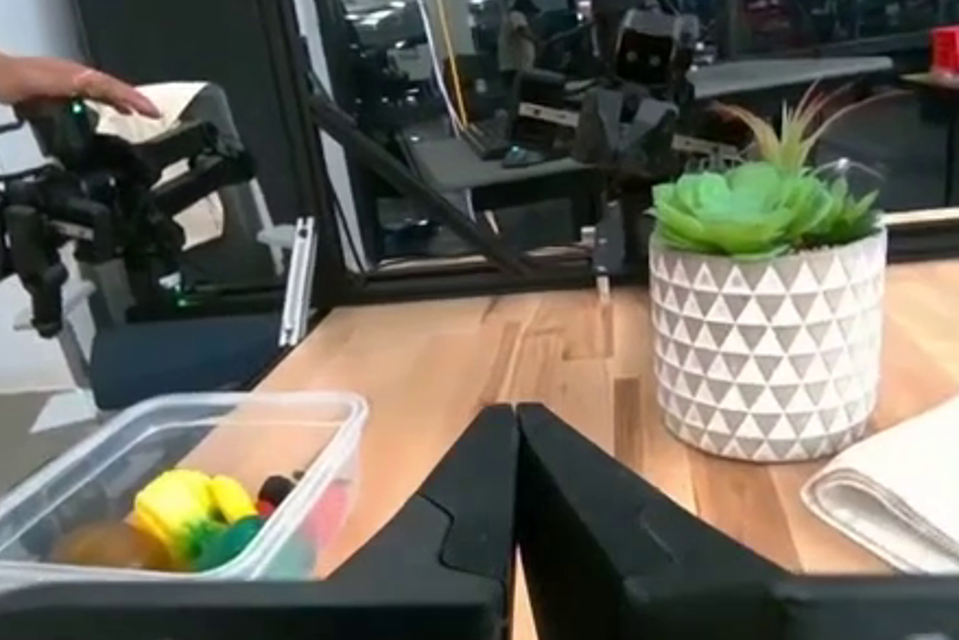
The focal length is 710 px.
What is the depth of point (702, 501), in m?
0.393
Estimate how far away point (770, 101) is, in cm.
118.4
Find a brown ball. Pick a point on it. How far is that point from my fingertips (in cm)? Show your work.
Where the fingertips would meet: pixel (522, 432), depth ~ 10.9 cm
Brown ball: pixel (105, 542), depth ~ 37.0 cm
Ahead = object depth - fingertip depth = 37.0 - 10.9 = 26.1 cm
Right of the fingertips ~ -19.3 cm
Down from the fingertips ~ 10.3 cm
Straight-line distance = sqrt(ahead**2 + right**2 + down**2) = sqrt(26.1**2 + (-19.3)**2 + 10.3**2) = 34.1 cm
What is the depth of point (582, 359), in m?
0.589
